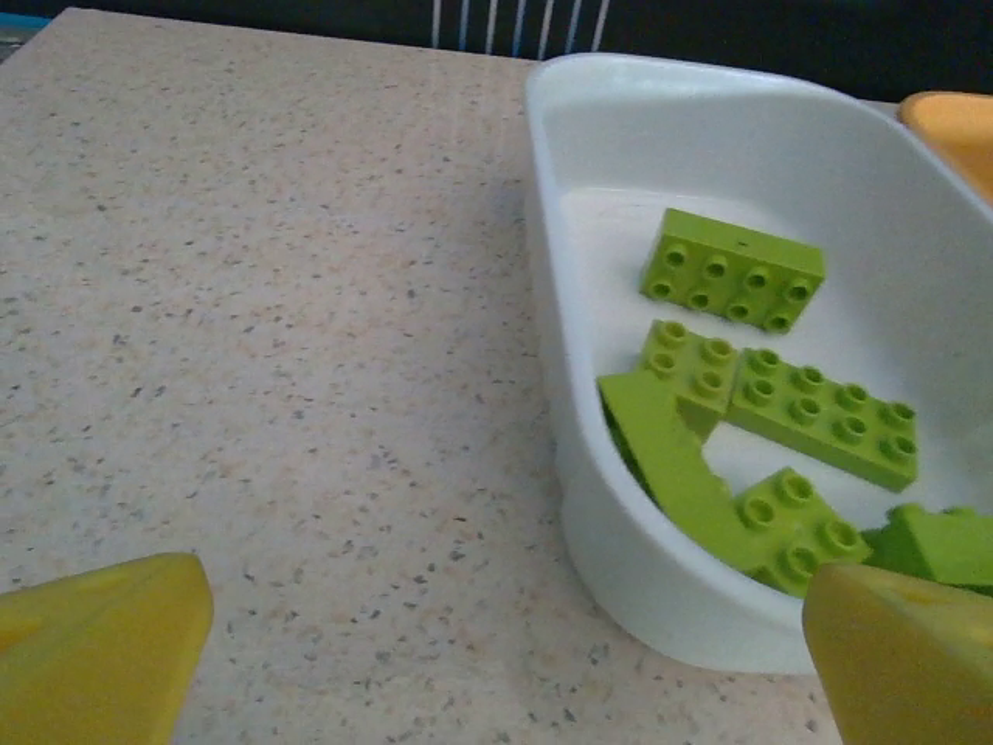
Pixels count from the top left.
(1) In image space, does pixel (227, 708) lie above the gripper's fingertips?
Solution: No.
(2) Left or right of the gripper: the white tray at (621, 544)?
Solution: The answer is right.
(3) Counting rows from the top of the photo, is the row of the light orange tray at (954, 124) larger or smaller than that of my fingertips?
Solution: The row number is smaller for the light orange tray at (954, 124).
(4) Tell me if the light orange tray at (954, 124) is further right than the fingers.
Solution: Yes
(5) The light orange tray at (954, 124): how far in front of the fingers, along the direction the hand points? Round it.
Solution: Close to 24 cm.
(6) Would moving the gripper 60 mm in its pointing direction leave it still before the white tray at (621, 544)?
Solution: No
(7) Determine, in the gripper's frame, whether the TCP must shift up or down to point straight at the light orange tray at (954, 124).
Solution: Move up.
